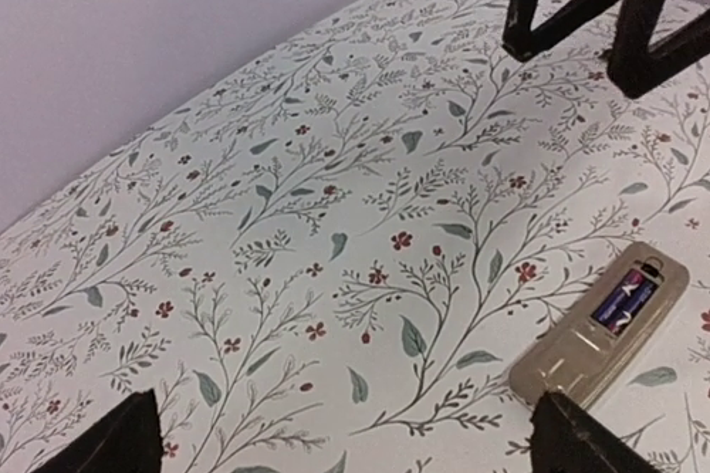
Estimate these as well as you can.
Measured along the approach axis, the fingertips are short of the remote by 105mm.
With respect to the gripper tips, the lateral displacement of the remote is 124mm right.
